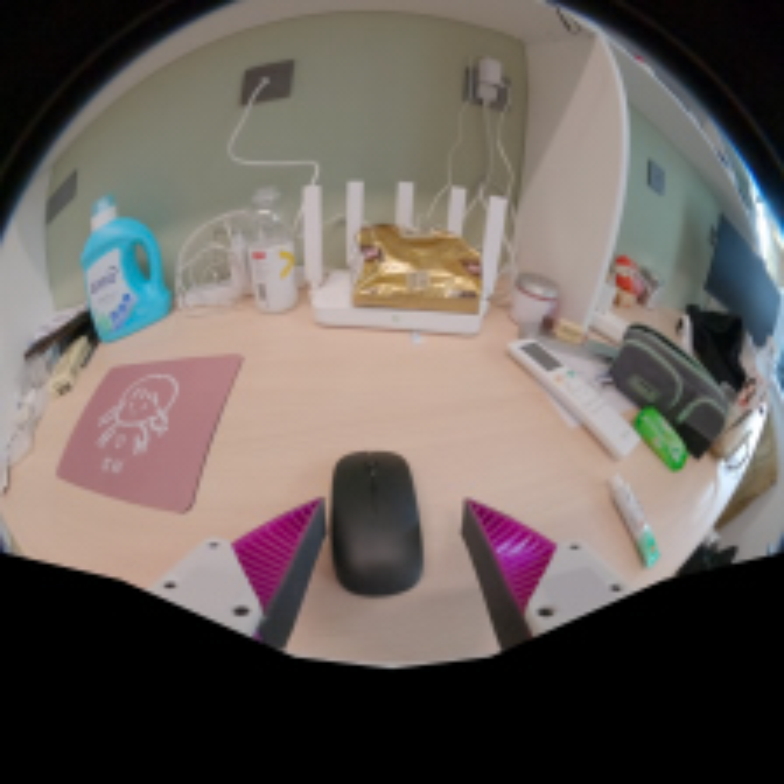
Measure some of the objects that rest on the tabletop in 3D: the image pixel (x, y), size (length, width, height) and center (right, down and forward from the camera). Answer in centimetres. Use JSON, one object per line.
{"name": "black computer mouse", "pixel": [376, 516], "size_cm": [9.9, 5.2, 3.2], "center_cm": [-1.1, 8.5, 18.8]}

